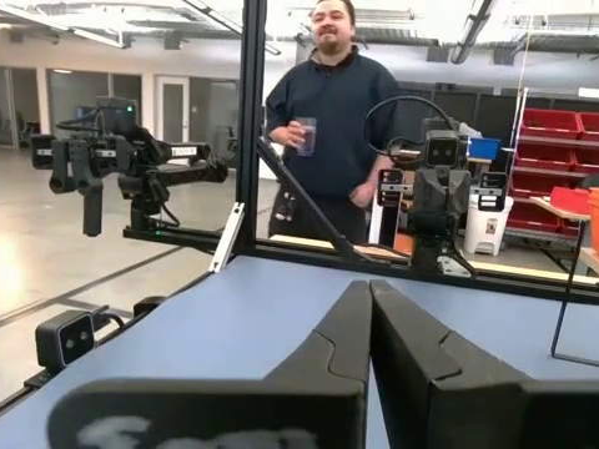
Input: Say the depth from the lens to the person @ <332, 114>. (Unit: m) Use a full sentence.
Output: The distance between the lens and the person @ <332, 114> is 1.21 m.
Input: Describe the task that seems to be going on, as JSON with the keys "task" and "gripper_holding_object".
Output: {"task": "none evident; the gripper is idle above an empty-looking work surface", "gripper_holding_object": false}
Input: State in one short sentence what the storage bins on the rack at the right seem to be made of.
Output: The bins seem to be made of red plastic.
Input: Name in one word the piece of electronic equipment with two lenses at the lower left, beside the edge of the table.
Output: Camera
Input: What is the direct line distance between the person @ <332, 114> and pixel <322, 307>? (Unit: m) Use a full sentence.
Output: The straight-line distance between the person @ <332, 114> and pixel <322, 307> is 0.78 m.
